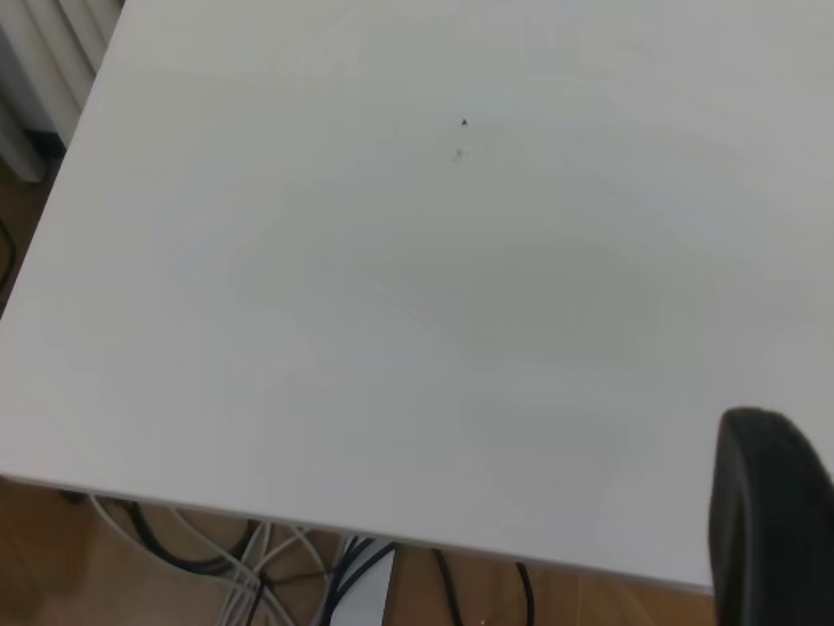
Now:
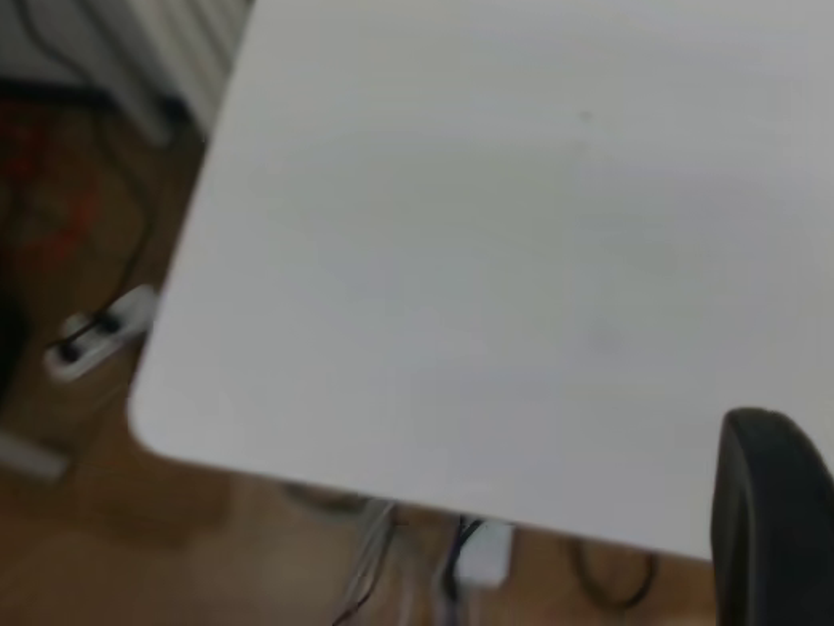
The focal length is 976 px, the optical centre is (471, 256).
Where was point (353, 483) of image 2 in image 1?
[208, 500]
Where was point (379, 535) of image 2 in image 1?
[248, 595]
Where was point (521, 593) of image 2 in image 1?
out of view
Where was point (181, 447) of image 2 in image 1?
[17, 464]
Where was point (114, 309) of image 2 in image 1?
out of view
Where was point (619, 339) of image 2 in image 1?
[493, 351]
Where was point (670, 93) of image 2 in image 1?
[549, 111]
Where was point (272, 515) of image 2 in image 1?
[132, 575]
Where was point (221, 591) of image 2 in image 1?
out of view
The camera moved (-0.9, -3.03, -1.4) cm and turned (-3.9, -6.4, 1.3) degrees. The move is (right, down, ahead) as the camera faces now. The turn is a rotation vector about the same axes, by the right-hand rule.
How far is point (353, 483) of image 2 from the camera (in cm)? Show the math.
Match in image 1: (208, 500)
Lens distortion: small
Without the rotation = (208, 500) rotated by (3.9, 6.4, -1.3) degrees = (330, 430)
Disparity in y = 430 - 483 = -53 px
Pixels from centre = 430 - 256 = 174 px
Depth = (focal length * move down - pixels from centre * move ahead) / disparity = (976 * (-3.03) - 174 * (-1.4)) / (-53) = (-2957.28 - (-243.6)) / (-53) = -2713.68 / (-53) = 51.2 cm
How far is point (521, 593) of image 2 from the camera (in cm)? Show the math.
Match in image 1: out of view, so can't triangulate
Estimated depth: about 154.6 cm
